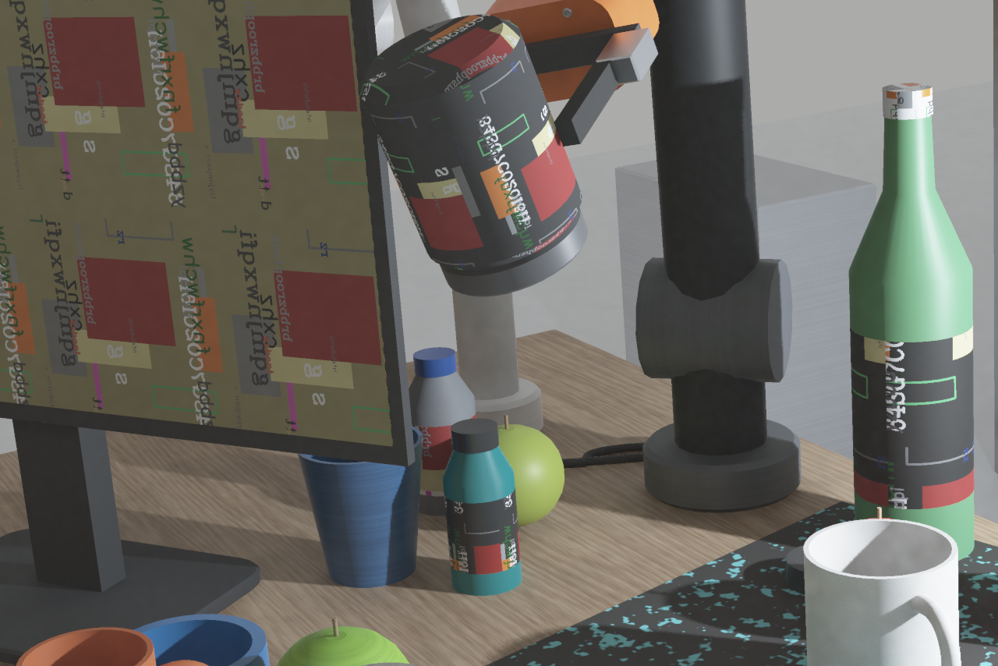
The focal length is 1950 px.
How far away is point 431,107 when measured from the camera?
85.5 centimetres

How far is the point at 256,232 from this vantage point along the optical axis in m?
1.12

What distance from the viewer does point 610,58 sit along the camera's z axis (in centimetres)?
93.3

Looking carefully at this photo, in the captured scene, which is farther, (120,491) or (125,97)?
(120,491)

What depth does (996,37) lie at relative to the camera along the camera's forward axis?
3162mm

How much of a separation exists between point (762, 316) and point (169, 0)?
456mm

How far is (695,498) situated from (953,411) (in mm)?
211

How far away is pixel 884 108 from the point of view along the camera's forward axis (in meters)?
1.19

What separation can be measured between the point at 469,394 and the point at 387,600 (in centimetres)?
18.9

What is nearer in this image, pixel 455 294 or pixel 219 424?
pixel 219 424

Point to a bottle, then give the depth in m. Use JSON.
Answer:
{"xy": [912, 340], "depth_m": 1.196}

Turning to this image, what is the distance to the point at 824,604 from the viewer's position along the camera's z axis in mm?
1049

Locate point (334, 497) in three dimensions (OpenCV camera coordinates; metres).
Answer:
(-0.106, 0.106, 1.251)

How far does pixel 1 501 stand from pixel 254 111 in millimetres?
521

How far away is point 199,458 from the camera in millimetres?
1540

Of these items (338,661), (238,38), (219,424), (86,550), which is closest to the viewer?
(338,661)

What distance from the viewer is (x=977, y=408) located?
146.09 inches

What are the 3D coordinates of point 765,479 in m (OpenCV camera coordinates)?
(0.184, 0.101, 1.347)

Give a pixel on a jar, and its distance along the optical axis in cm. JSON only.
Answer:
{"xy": [476, 154], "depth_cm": 86.6}
